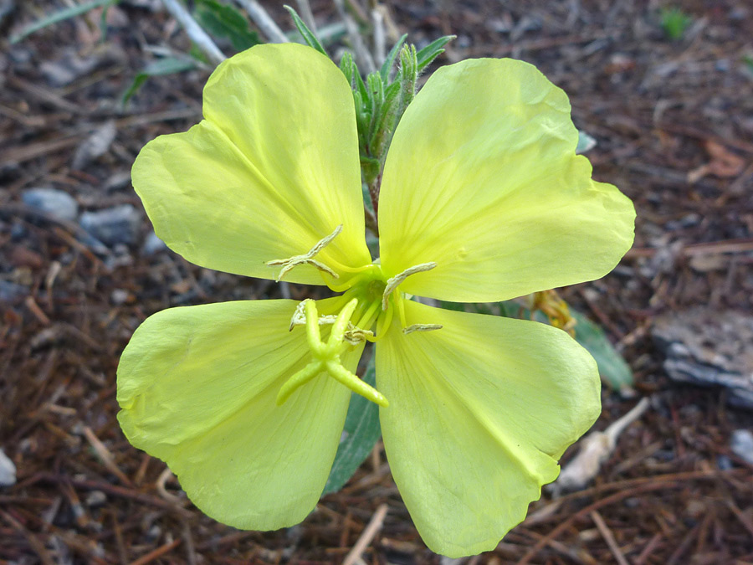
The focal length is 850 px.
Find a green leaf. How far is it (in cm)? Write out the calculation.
Pixel: (356, 435)
Endpoints: (337, 490), (372, 355)
Size in pixels = sqrt((372 - 337)^2 + (490 - 355)^2) = 139 px
True size ≈ 2.5 cm
Depth = focal length * true size / size in pixels = 850 * 2.5 / 139 = 15.3 cm
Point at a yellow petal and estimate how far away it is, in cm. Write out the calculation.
Pixel: (479, 419)
Endpoints: (439, 552), (509, 319)
Size in pixels = sqrt((509 - 439)^2 + (552 - 319)^2) = 243 px
True size ≈ 3.4 cm
Depth = focal length * true size / size in pixels = 850 * 3.4 / 243 = 11.9 cm
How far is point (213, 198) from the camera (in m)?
0.121
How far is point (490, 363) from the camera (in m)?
0.120
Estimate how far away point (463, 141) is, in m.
0.117
